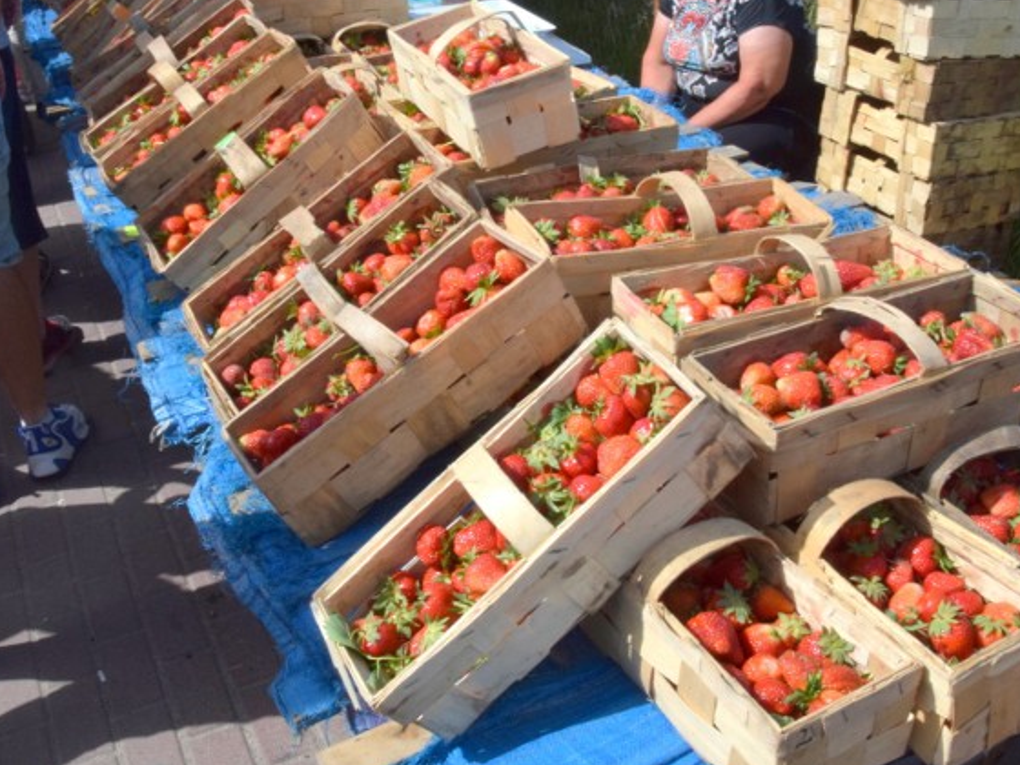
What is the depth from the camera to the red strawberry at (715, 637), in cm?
179.6
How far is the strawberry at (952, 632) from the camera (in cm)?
175.1
